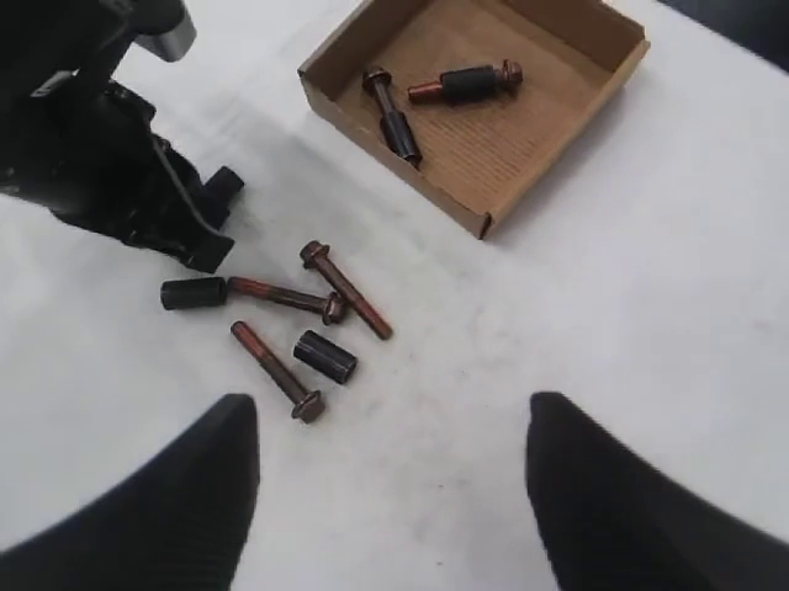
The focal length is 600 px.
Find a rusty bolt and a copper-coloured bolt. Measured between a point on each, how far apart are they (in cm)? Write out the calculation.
Rusty bolt: at (308, 405), depth ≈ 33.4 cm
Copper-coloured bolt: at (333, 308), depth ≈ 35.2 cm
Difference across the image ≈ 5.4 cm
Depth difference = 35.2 - 33.4 = 1.8 cm
Total distance = sqrt(difference across the image^2 + depth difference^2) = sqrt(5.4^2 + 1.8^2) = 5.7 cm
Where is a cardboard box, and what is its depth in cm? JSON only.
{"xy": [580, 49], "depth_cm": 40.8}
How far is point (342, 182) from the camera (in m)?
0.391
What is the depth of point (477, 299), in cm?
36.4
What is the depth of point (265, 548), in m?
0.325
